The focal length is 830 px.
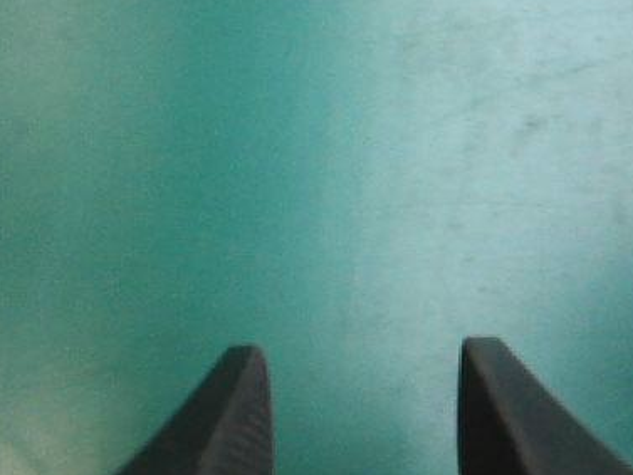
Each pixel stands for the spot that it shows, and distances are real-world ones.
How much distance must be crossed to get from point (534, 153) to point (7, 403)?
0.504 feet

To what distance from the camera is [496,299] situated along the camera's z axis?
8.65 inches

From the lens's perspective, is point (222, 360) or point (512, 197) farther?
point (512, 197)

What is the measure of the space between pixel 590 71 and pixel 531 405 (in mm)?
166

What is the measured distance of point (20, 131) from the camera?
0.237 metres

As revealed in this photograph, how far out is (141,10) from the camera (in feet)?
0.809

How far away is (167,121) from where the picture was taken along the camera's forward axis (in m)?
0.237

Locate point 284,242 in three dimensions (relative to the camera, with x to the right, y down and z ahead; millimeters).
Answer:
(-9, 1, 226)

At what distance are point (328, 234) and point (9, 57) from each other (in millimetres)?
107

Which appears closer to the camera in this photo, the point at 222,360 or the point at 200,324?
the point at 222,360

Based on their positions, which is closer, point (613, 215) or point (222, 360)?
point (222, 360)

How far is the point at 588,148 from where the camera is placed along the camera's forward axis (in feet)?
0.756

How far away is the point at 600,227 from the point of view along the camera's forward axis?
0.224 meters

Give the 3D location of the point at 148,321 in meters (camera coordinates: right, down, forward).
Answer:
(-0.044, 0.022, 0.221)

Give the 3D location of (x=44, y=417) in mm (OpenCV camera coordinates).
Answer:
(-67, 44, 215)

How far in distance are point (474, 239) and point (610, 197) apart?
0.131 feet

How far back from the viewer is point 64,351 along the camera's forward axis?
0.219 m

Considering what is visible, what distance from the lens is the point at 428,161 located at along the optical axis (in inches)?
9.09

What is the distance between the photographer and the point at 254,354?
0.369ft

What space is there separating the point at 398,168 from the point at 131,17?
0.092 m
